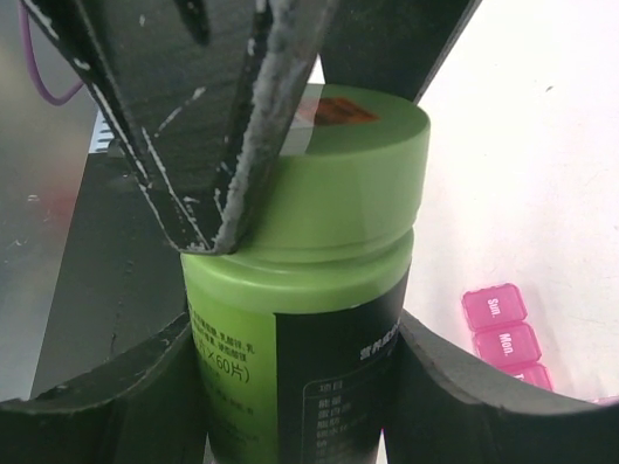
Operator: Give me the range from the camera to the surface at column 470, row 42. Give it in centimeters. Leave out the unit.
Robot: 43.5
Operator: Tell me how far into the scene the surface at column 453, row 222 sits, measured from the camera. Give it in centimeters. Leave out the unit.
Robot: 37.3
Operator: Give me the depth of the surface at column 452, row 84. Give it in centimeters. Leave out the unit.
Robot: 42.1
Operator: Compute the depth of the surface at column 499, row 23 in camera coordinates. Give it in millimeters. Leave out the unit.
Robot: 437
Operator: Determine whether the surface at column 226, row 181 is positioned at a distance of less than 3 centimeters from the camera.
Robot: No
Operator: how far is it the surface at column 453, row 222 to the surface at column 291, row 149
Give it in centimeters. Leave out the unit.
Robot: 32.3
